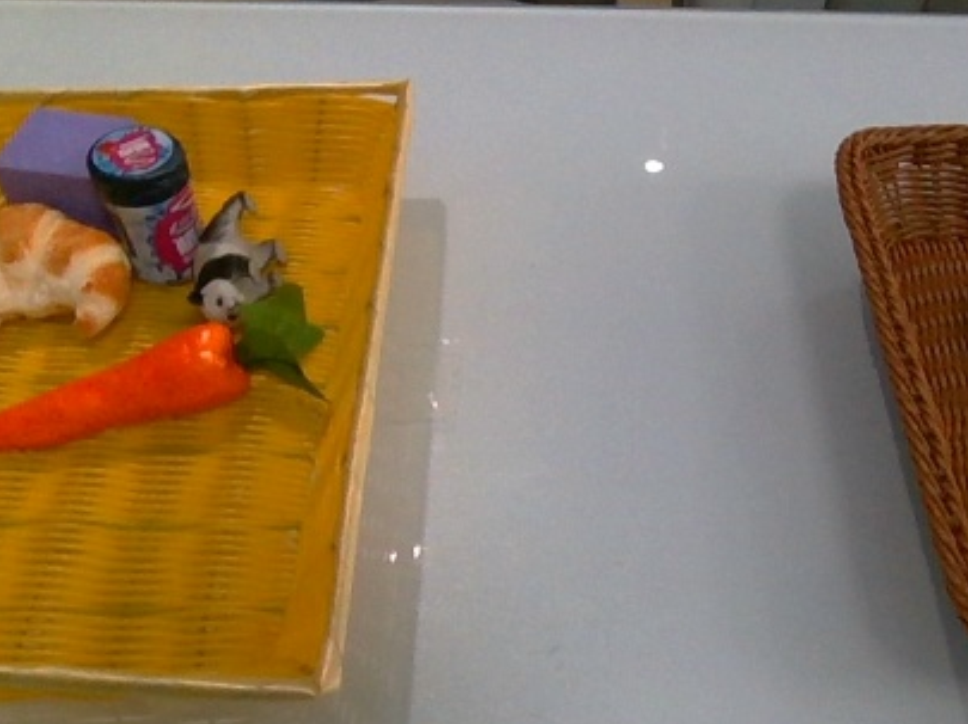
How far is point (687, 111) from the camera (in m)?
0.745
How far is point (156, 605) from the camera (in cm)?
43.0
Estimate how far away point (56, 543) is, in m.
0.466
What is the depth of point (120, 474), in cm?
48.9
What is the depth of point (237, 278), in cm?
52.1
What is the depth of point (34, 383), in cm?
49.2
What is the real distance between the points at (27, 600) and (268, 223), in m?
0.253
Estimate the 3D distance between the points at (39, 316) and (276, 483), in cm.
17.5
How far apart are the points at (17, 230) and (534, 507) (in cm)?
32.4
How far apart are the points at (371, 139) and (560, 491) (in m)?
0.266
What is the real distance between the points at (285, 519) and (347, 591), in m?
0.100
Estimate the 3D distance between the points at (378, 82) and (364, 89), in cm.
1.6
